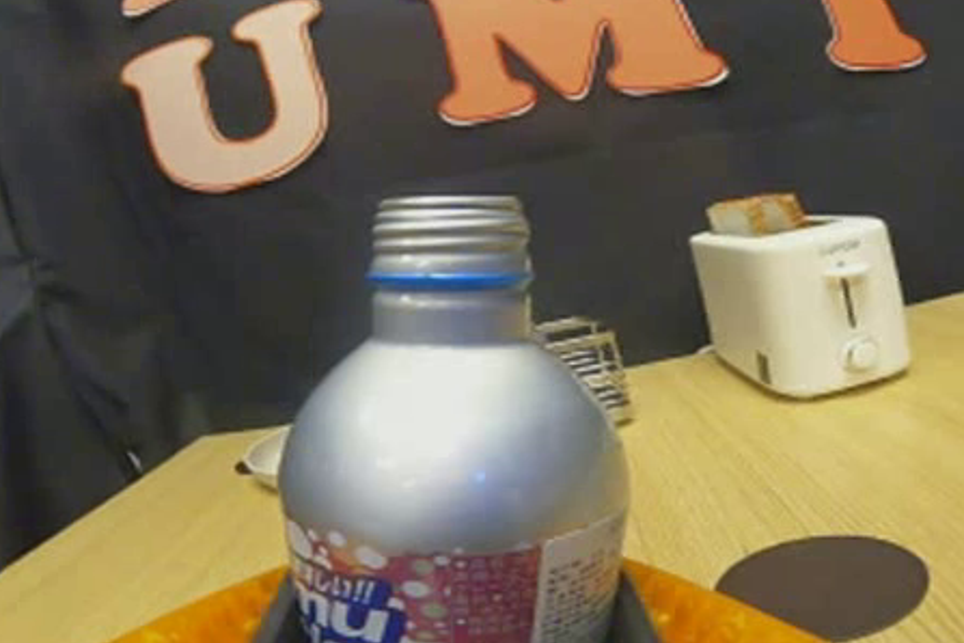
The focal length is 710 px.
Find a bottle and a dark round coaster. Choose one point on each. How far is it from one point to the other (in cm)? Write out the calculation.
Bottle: pixel (449, 456), depth: about 10.3 cm
Dark round coaster: pixel (842, 585), depth: about 25.5 cm
Gap across the image: about 20.9 cm
Depth gap = 25.5 - 10.3 = 15.2 cm
Total distance = sqrt(gap across the image^2 + depth gap^2) = sqrt(20.9^2 + 15.2^2) = 25.8 cm
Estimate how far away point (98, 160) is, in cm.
88.7
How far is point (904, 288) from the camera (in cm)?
70.9
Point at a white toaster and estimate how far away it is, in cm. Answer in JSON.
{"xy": [805, 301], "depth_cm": 45.7}
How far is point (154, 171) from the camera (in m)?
0.871
